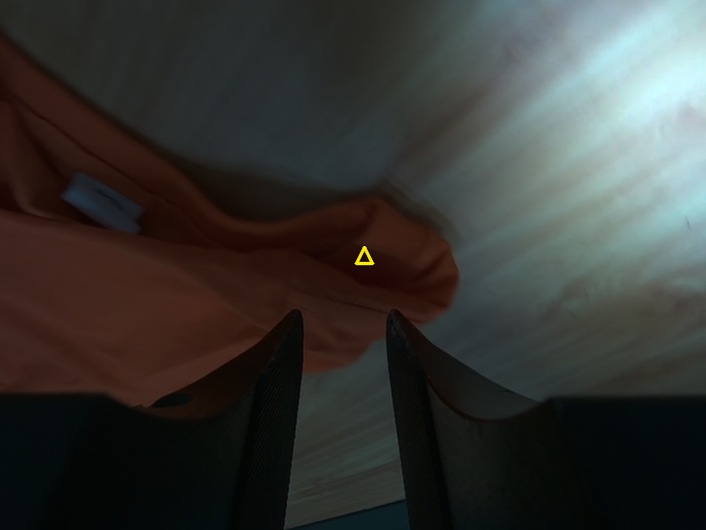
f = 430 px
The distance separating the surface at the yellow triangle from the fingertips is 1.2 inches.
